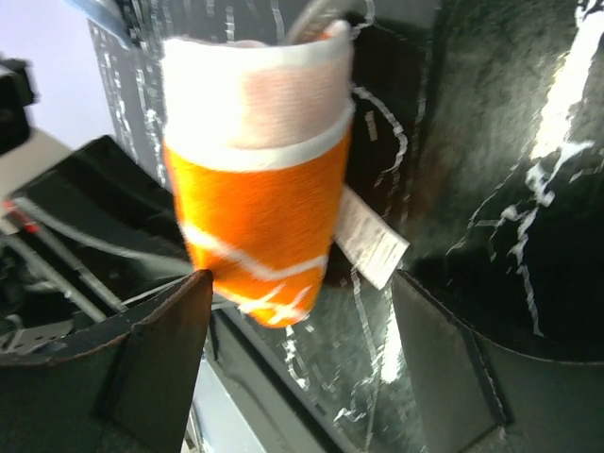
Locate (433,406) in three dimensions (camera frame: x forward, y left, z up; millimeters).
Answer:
(103, -36, -49)

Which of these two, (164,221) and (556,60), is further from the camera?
(164,221)

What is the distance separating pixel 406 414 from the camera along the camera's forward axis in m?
0.180

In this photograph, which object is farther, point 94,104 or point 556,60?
point 94,104

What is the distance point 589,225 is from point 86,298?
0.230 meters

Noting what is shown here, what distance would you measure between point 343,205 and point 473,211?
64mm

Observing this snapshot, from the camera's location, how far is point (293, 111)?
0.112 metres

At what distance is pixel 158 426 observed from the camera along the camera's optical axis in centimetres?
9.4

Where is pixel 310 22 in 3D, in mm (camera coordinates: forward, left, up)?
(152, -2, 86)

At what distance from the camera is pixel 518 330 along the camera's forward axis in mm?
87

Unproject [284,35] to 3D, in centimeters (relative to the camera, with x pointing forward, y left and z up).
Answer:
(17.2, 1.0, 9.1)

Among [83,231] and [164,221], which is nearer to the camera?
[83,231]

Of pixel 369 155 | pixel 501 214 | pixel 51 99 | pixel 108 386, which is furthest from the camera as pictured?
pixel 51 99

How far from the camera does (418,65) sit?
120 mm

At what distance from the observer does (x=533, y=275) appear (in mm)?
109

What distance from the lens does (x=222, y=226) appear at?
0.441ft

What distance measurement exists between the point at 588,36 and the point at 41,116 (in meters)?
0.688

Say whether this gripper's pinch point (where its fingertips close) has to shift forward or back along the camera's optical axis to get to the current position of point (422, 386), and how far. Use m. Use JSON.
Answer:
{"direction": "back", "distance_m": 0.037}

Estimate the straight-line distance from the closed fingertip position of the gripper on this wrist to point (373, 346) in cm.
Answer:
6.4

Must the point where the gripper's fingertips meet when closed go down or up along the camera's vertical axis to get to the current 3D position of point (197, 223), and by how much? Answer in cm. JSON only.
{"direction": "up", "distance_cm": 2.2}

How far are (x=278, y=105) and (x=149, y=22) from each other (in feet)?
0.932

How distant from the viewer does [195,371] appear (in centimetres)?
12.6

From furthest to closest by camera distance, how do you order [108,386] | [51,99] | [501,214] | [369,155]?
[51,99], [369,155], [501,214], [108,386]

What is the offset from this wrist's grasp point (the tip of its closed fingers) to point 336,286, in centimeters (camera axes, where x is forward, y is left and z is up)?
(4.8, -1.8, -1.0)

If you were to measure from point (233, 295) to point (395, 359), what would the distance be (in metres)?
0.082

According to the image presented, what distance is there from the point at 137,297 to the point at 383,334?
135 millimetres

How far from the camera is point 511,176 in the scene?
0.347ft
